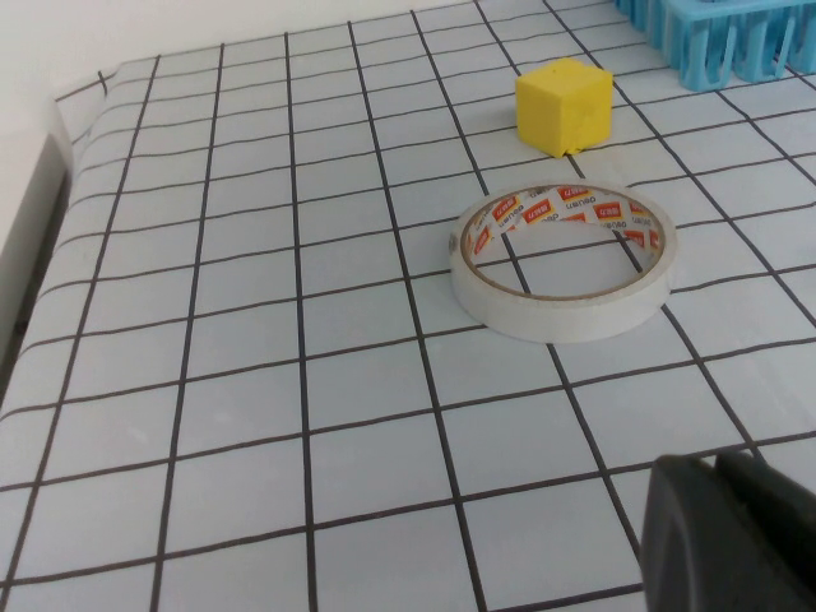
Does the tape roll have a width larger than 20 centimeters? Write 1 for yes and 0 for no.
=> 0
